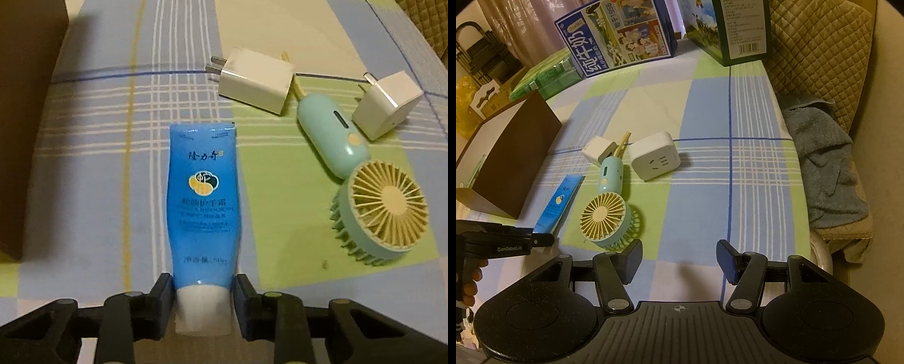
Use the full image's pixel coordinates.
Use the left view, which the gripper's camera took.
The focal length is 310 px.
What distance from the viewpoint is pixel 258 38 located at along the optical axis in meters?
0.279

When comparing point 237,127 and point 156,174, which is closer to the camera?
point 156,174

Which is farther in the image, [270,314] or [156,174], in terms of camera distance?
[156,174]

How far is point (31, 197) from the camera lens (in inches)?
6.99

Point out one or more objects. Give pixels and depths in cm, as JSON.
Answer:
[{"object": "checked tablecloth", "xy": [297, 13], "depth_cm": 31.3}, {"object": "white plug adapter", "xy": [387, 104], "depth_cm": 20.5}, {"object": "mint handheld fan", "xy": [380, 206], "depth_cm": 17.3}, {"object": "white charger", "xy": [255, 80], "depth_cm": 21.9}, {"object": "blue hand cream tube", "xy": [202, 194], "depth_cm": 17.3}]

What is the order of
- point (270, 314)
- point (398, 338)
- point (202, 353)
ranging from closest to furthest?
point (398, 338)
point (270, 314)
point (202, 353)

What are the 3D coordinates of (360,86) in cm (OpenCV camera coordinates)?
(13.2, -9.3, 27.2)

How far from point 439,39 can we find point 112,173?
0.905 metres

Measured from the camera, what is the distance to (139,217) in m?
0.184

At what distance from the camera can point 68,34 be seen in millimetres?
253

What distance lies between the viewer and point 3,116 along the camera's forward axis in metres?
0.141

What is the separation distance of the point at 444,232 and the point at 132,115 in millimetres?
267

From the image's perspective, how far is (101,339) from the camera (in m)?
0.067

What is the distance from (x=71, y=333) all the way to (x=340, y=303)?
0.083 m

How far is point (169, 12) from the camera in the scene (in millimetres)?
282

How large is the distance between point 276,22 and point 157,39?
12.7 centimetres

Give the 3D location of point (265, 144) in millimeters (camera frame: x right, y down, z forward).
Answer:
(30, -27, 223)

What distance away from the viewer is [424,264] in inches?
7.70
